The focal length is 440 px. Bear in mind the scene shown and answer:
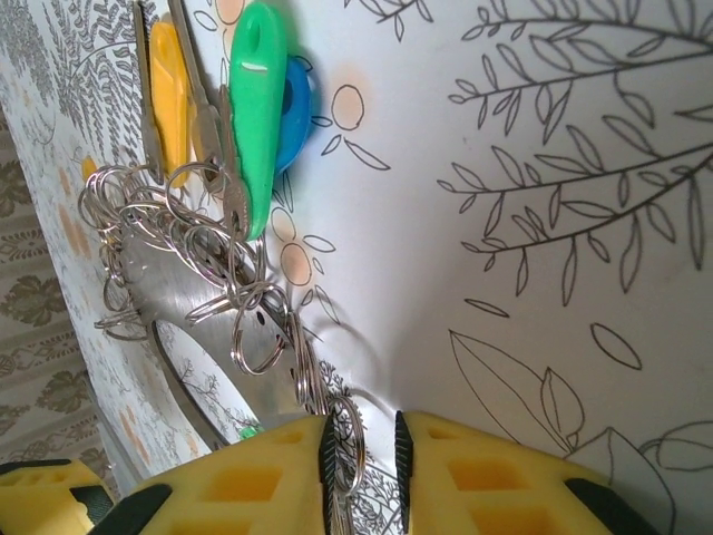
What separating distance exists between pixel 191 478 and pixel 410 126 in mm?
64

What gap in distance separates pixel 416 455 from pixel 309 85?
69mm

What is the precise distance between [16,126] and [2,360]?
0.312 m

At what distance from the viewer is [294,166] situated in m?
0.095

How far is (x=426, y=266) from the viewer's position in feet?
0.250

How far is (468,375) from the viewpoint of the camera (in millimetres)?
77

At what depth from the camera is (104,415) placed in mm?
524

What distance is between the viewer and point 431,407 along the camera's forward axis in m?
0.086

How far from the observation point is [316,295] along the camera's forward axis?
104mm

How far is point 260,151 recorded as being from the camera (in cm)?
8.8

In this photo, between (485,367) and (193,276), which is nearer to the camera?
(485,367)

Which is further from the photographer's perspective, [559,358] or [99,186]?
[99,186]

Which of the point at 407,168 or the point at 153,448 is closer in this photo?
the point at 407,168

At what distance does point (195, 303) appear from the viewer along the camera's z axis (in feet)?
0.530

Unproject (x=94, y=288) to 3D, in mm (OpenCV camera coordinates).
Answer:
(-196, 15, 319)

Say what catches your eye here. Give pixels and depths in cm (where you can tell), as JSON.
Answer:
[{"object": "blue-headed key", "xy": [299, 100], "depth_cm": 8.2}, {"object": "yellow-headed key", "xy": [167, 84], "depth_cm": 12.2}, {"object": "single split ring", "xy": [348, 446]}]

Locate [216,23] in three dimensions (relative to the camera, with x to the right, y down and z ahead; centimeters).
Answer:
(-3.3, -5.7, 10.1)

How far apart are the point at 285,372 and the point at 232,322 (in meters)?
0.030
